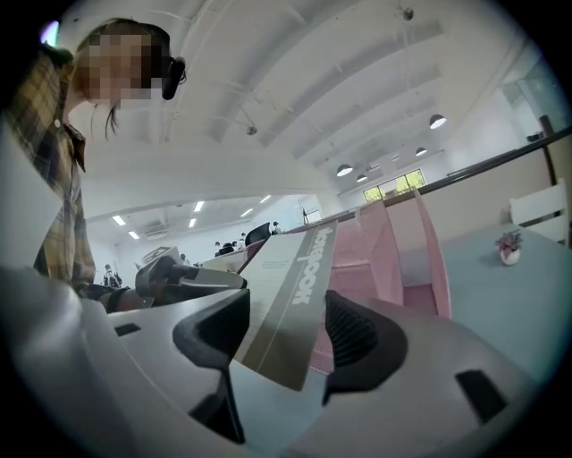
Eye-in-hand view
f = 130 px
(1) How far does the camera sit from the surface at 256,114? Answer in a sentence.
Solution: The camera's distance to the surface at 256,114 comes out to 2.38 m.
(2) Where along the depth axis is the notebook near 290,287, counting from the camera? Answer in a sentence.
Solution: The distance between the lens and the notebook near 290,287 is 0.14 m.
(3) i need the depth for the surface at 275,280
Answer in a sentence.
Solution: The camera sees the surface at 275,280 at a depth of 0.16 m.
(4) What's the depth to the surface at 252,112? Answer in a sentence.
Solution: In this image, the depth of the surface at 252,112 is roughly 2.30 m.
(5) For my depth test, please say which of the surface at 245,150 and the surface at 206,137 is the farther object. Answer in a sentence.
Solution: As for the surface at 245,150 and the surface at 206,137, the farther away is the surface at 245,150.
(6) Camera-to-surface at 182,172 range? Answer in a sentence.
Solution: In this image, the depth of the surface at 182,172 is roughly 2.31 m.
(7) Next, the distance between the surface at 245,150 and the notebook near 290,287. Answer in a sentence.
Solution: The surface at 245,150 and the notebook near 290,287 are 3.95 m apart.
(8) Camera-to-surface at 286,115 range? Answer in a sentence.
Solution: In this image, the depth of the surface at 286,115 is roughly 2.70 m.
